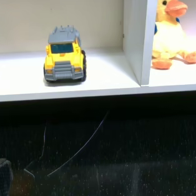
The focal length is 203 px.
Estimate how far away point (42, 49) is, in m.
0.45
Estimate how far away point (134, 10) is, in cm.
31.0
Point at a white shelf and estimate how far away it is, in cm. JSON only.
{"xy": [132, 37], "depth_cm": 33.6}
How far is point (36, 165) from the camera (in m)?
0.30
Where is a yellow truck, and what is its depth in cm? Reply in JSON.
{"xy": [65, 55], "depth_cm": 28.9}
